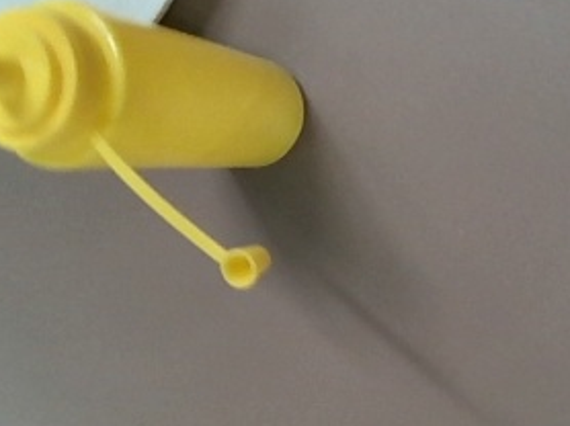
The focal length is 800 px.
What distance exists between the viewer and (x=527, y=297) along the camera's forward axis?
311 millimetres

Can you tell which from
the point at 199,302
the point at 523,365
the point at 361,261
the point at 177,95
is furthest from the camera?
the point at 199,302

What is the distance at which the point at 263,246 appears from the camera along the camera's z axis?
13.98 inches

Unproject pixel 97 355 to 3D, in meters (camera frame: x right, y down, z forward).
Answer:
(-0.092, 0.070, 0.396)

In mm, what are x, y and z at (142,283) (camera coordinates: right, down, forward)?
(-67, 34, 382)

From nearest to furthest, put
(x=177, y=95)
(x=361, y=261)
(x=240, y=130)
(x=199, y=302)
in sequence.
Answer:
(x=177, y=95) → (x=240, y=130) → (x=361, y=261) → (x=199, y=302)

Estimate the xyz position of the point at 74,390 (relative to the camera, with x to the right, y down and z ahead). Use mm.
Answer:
(-105, 89, 403)

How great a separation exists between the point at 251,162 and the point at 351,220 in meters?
0.050

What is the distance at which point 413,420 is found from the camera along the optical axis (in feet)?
1.097

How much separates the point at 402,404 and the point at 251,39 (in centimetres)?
17.1

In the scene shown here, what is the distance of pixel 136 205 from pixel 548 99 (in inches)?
7.59

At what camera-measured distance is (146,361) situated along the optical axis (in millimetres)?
385

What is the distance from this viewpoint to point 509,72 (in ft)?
1.008

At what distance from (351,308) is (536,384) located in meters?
0.082

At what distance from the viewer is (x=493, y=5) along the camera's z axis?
308mm

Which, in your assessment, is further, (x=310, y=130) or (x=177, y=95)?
(x=310, y=130)

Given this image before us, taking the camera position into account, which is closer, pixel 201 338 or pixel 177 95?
pixel 177 95

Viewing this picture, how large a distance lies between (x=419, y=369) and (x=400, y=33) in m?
0.140

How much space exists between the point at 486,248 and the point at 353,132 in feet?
0.242

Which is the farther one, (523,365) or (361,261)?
(361,261)

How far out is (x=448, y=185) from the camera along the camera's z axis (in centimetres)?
32.0

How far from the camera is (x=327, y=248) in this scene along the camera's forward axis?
1.125ft

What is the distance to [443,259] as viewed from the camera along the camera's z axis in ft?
1.059
